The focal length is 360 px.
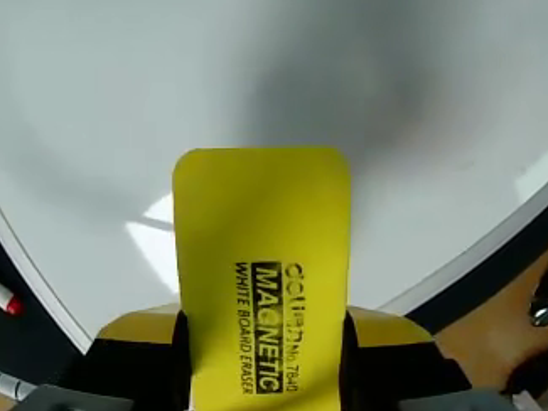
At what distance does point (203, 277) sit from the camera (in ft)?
0.293

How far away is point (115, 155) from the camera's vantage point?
0.185m

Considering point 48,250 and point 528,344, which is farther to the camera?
point 528,344

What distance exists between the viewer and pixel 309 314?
92 millimetres

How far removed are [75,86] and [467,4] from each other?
0.789ft

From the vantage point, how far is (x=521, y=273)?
234 mm

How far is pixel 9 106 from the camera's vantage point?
17.2cm

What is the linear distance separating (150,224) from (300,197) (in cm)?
13.3

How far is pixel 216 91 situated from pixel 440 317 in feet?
0.709

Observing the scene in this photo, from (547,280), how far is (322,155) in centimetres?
28.8

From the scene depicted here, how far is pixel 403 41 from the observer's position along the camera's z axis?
0.173 metres

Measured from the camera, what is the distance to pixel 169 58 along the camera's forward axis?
171mm

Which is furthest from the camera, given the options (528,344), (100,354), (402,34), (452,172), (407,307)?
(528,344)

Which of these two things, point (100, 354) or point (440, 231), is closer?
point (100, 354)

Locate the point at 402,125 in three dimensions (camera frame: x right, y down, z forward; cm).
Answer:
(7.2, -4.3, 18.7)

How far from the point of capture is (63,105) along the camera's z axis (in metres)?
0.175

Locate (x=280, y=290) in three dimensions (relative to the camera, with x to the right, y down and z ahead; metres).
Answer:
(0.002, 0.022, 0.090)

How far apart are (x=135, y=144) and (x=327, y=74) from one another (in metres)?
0.111

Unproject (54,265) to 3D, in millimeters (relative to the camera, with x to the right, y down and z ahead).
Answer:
(-144, 45, 203)

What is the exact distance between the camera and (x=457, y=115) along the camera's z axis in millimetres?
187

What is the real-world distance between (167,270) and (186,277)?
124mm

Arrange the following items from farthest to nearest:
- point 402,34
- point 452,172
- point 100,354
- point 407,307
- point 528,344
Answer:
point 528,344 → point 407,307 → point 452,172 → point 402,34 → point 100,354

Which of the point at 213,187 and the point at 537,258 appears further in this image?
the point at 537,258
